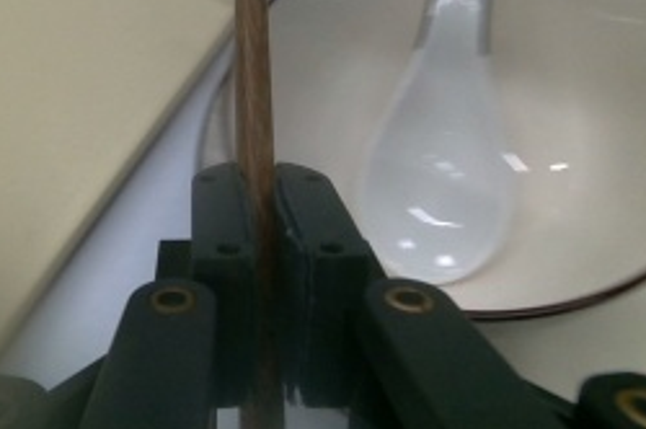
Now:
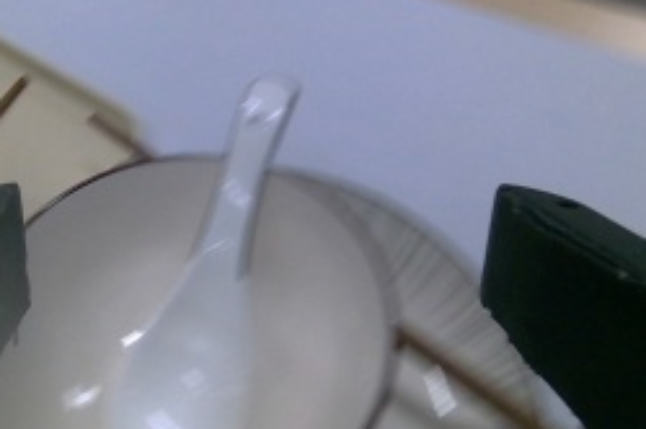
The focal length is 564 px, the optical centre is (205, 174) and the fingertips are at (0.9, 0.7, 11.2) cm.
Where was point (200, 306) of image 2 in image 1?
[439, 94]
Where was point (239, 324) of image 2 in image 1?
[486, 103]
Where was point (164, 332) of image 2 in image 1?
[403, 126]
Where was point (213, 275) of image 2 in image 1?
[449, 56]
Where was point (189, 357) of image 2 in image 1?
[438, 148]
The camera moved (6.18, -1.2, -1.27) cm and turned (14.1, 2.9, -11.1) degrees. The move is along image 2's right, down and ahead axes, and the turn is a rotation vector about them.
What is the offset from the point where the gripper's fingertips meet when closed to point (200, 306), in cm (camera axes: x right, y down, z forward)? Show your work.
In image 1: (439, 94)
Lens distortion: small
Corrected for the turn = (439, 94) rotated by (-14.1, -2.9, 11.1) degrees = (405, 276)
Parallax in x = 405 − 200 = 205 px
Pixels from centre = 405 − 205 = 200 px
Depth = (focal length × move right − pixels from centre × move ahead) / parallax = (564 × 6.18 − 200 × (-1.27)) / 205 = (3485.52 − (-254)) / 205 = 3739.52 / 205 = 18.2 cm
Right of the camera = (x − centre x) × depth / focal length = (200 − 205) × 18.2 / 564 = -0.2 cm
Down from the camera = (y − centre y) × depth / focal length = (306 − 174) × 18.2 / 564 = 4.3 cm
Offset = (right, down, depth) − fingertips = (-0.2, 4.3, 18.2) − (0.9, 0.7, 11.2) = (-1.1, 3.6, 7.0) cm
Between the fingers? no
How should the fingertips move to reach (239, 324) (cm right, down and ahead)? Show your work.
In image 1: (486, 103)
Lens distortion: small
Corrected for the turn = (486, 103) rotated by (-14.1, -2.9, 11.1) degrees = (449, 294)
Parallax in x = 449 − 239 = 210 px
Pixels from centre = 449 − 205 = 244 px
Depth = (focal length × move right − pixels from centre × move ahead) / parallax = (564 × 6.18 − 244 × (-1.27)) / 210 = (3485.52 − (-309.88)) / 210 = 3795.4 / 210 = 18.1 cm
Right of the camera = (x − centre x) × depth / focal length = (239 − 205) × 18.1 / 564 = 1.1 cm
Down from the camera = (y − centre y) × depth / focal length = (324 − 174) × 18.1 / 564 = 4.8 cm
Offset = (right, down, depth) − fingertips = (1.1, 4.8, 18.1) − (0.9, 0.7, 11.2) = (0.2, 4.1, 6.9) cm
Between the fingers? no
